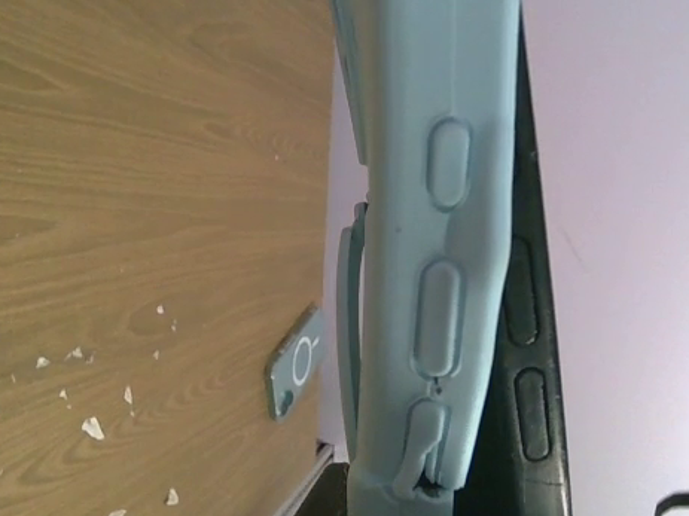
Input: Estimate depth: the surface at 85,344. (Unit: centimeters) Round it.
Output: Roughly 35 centimeters.
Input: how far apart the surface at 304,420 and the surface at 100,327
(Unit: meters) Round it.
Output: Straight line: 0.41 meters.
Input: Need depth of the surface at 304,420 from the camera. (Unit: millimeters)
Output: Maybe 723 millimeters.
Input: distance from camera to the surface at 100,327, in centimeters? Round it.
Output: About 36 centimeters from the camera.
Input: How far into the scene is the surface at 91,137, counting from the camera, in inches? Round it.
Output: Its depth is about 13 inches.
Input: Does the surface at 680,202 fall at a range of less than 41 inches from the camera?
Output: yes
